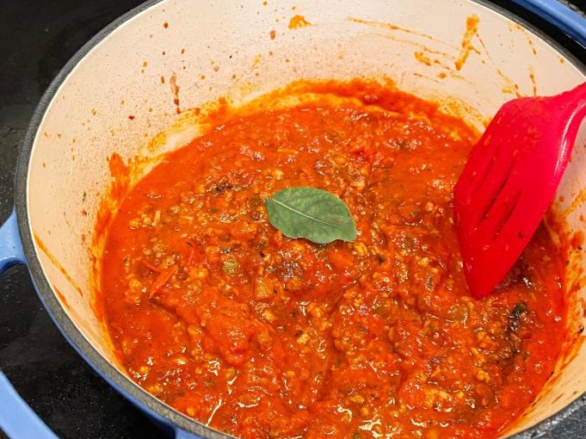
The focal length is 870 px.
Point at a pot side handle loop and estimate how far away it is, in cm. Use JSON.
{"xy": [28, 422], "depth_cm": 29.9}
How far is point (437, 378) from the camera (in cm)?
38.9
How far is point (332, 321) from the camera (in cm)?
40.7
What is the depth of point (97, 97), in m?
0.41
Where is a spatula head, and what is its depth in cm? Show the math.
Position in the image: (514, 181)
Edges: (465, 279), (584, 83)
Apparent size = √((584 - 465)² + (279 - 83)²) = 229 px
Real size ≈ 10.7 cm
Distance = focal length × real size / apparent size = 870 × 10.7 / 229 = 40.7 cm
